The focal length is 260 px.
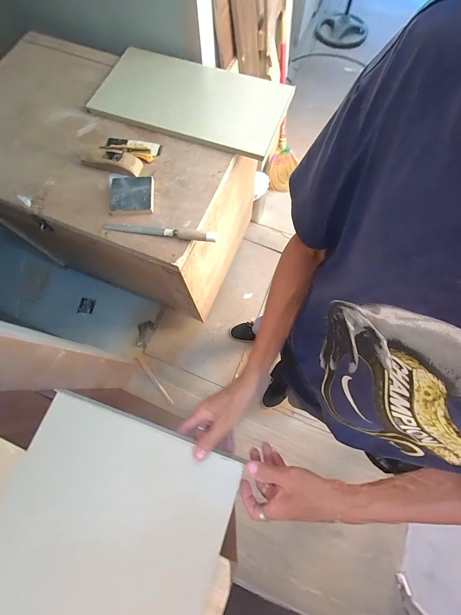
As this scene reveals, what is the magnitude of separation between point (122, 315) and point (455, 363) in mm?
1586

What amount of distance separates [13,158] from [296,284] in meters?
0.948

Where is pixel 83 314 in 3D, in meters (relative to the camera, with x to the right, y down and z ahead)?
(-0.830, 0.038, 1.452)

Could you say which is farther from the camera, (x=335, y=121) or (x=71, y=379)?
(x=71, y=379)

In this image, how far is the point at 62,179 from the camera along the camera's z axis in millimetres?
733

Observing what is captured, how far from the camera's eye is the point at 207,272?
1007 mm

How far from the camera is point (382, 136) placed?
7.74 inches

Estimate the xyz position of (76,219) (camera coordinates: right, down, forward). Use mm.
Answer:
(-430, -244, 717)

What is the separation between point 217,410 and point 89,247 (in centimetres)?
69.7

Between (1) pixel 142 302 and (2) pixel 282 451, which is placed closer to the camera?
(2) pixel 282 451

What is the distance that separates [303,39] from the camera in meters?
1.908

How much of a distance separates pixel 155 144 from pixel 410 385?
86.9 centimetres

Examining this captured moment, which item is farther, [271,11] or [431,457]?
[271,11]

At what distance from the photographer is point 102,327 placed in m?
1.510

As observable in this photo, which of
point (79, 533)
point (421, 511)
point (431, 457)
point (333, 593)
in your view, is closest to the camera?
point (431, 457)

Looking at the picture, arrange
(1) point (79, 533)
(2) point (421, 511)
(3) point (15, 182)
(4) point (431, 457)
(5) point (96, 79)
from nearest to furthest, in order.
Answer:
(4) point (431, 457) < (2) point (421, 511) < (1) point (79, 533) < (3) point (15, 182) < (5) point (96, 79)

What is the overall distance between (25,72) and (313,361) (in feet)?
3.694

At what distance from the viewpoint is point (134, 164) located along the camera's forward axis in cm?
73.9

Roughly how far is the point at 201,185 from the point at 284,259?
48.3 centimetres

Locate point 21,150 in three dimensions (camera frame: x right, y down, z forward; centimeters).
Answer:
(-64.6, -48.4, 79.4)

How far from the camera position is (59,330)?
55.01 inches

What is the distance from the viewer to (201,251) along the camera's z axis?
2.802ft

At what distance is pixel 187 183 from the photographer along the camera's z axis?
2.495 ft
